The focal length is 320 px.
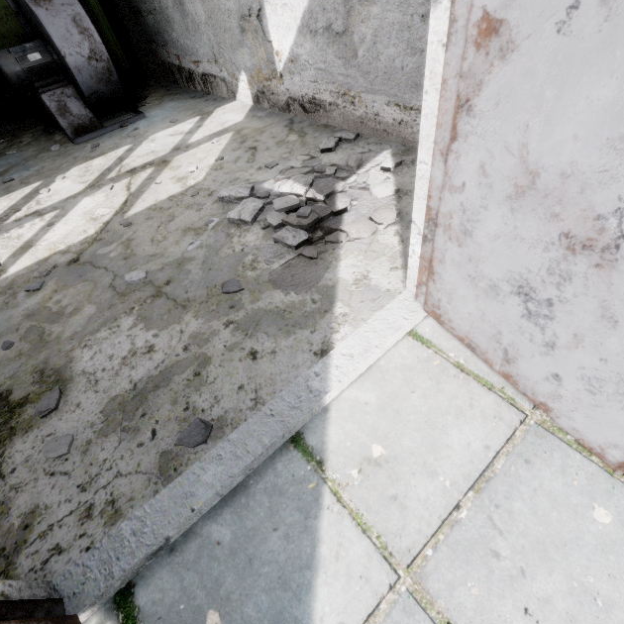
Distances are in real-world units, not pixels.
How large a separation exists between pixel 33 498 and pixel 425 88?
2.75 m

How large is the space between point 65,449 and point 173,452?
2.16 feet

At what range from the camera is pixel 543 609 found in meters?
1.20

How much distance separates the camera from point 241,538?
1.50 m

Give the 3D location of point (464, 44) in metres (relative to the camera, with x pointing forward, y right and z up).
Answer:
(1.09, 0.53, 0.93)

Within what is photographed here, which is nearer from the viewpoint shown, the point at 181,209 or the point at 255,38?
the point at 181,209

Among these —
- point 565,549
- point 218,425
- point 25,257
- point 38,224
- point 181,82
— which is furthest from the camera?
point 181,82

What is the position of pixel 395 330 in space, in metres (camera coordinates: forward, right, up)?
(2.01, 0.53, -0.12)

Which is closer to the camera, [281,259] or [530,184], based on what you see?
[530,184]

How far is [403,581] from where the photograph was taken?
4.30 ft

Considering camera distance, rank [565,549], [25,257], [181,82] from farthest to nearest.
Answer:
[181,82], [25,257], [565,549]

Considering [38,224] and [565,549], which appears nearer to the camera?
[565,549]

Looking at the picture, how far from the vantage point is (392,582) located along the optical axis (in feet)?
4.32

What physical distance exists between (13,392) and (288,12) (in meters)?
4.85

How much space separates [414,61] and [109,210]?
3669 mm

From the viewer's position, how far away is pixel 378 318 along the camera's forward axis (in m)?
2.09

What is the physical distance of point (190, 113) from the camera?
230 inches

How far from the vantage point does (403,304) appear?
2.13m

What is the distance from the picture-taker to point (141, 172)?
437cm

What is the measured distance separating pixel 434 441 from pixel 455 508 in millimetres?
301

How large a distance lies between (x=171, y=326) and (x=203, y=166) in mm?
2732

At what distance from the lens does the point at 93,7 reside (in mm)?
5874

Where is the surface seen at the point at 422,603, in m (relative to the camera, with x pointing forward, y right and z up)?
(1.26, 0.44, -1.16)
